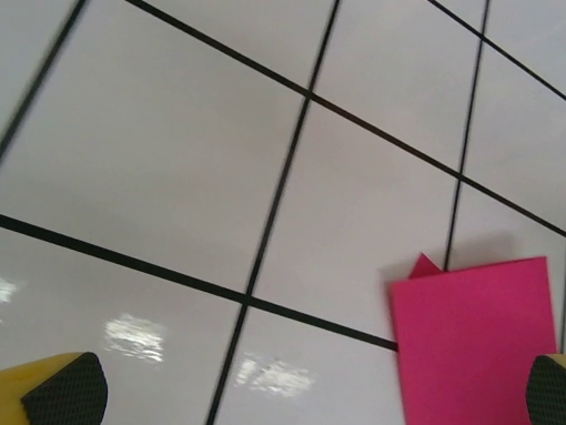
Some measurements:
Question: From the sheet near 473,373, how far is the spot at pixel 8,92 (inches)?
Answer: Somewhere around 9.2 in.

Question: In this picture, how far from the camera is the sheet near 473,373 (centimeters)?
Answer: I'd estimate 21.5 cm.

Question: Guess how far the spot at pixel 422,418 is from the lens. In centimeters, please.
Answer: Depth: 20.1 cm.

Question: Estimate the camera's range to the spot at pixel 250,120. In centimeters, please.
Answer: Somewhere near 19.4 cm.

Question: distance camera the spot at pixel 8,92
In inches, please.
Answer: 6.2 in or so.

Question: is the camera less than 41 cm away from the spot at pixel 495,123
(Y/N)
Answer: Y

